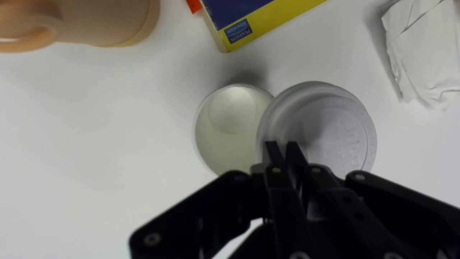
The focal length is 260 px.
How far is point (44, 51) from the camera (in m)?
0.295
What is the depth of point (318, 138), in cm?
17.0
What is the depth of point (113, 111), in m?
0.321
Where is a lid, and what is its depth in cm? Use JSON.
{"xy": [315, 116], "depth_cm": 16.7}
